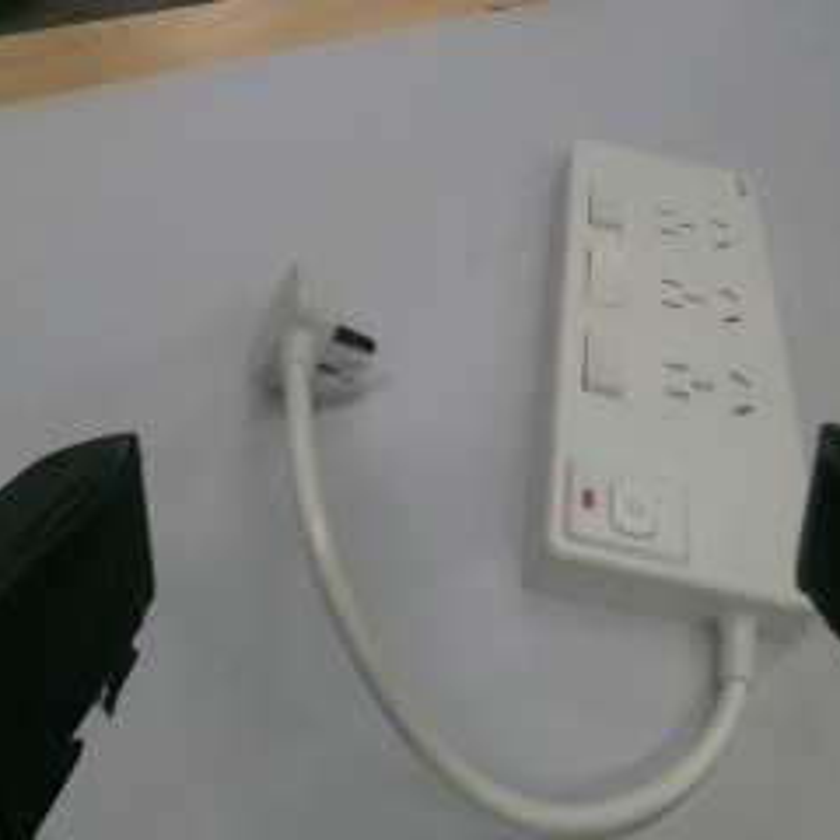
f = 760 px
The horizontal direction the power strip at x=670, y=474 must move in the image to reach the plug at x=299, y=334 is left.
The vertical direction in the picture that takes the plug to the power strip is down.
